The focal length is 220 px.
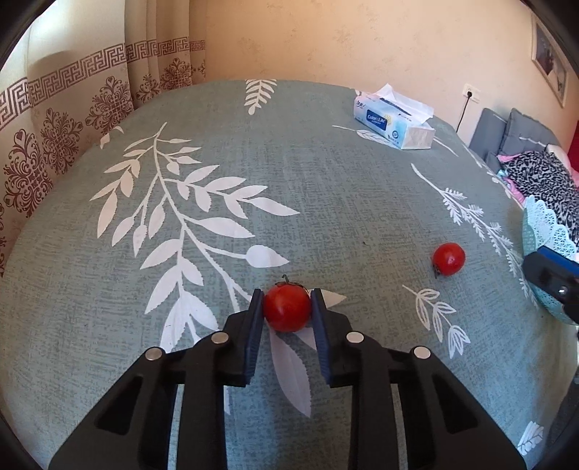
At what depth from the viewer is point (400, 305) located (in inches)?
5.31

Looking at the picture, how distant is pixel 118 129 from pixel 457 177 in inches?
22.09

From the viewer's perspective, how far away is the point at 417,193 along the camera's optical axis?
0.716 ft

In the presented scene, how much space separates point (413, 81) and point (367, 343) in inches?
52.03

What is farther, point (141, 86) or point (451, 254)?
point (141, 86)

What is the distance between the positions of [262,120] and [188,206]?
19.2 centimetres

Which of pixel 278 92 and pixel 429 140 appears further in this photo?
pixel 278 92

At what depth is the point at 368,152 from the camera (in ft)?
0.852

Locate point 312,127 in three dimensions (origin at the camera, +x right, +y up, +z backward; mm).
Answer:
(36, 160, -288)

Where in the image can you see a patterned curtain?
(72, 119)

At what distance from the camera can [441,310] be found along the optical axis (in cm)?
13.3

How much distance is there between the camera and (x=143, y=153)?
0.214 m

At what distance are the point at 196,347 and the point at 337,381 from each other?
52 millimetres

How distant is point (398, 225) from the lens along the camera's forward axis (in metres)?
0.184

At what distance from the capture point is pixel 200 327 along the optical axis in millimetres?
115

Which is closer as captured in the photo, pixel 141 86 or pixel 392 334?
pixel 392 334

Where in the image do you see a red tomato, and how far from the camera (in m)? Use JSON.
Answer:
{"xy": [287, 306], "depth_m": 0.109}

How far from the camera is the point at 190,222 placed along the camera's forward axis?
16.4cm

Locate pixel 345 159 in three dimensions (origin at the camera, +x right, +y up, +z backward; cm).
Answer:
(6.7, 9.3, -24.2)
